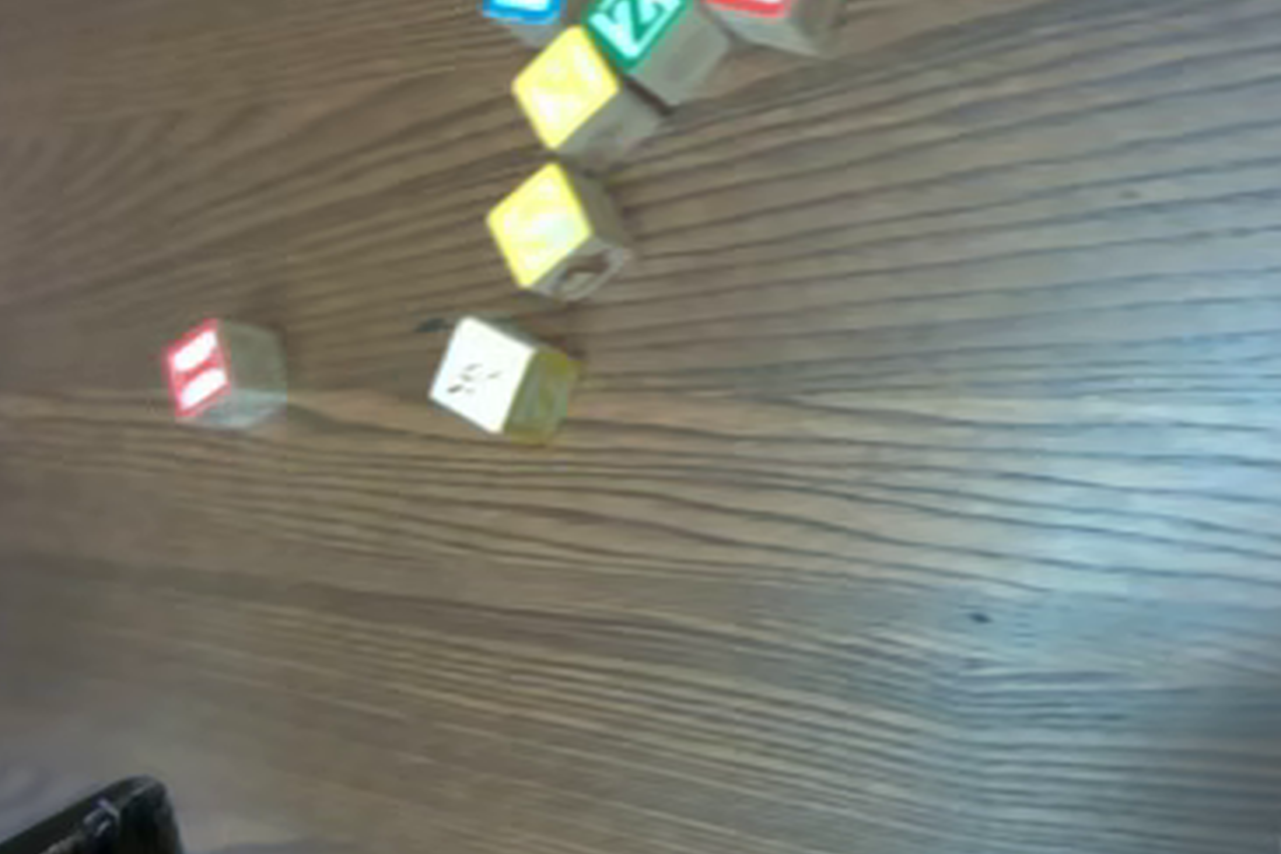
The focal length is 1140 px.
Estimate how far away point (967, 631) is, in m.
0.315
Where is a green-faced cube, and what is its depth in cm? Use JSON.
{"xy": [659, 40], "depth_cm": 34.3}
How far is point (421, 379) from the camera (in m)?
0.410
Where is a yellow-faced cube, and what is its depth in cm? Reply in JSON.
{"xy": [561, 236], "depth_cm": 35.2}
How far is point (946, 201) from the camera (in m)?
0.330
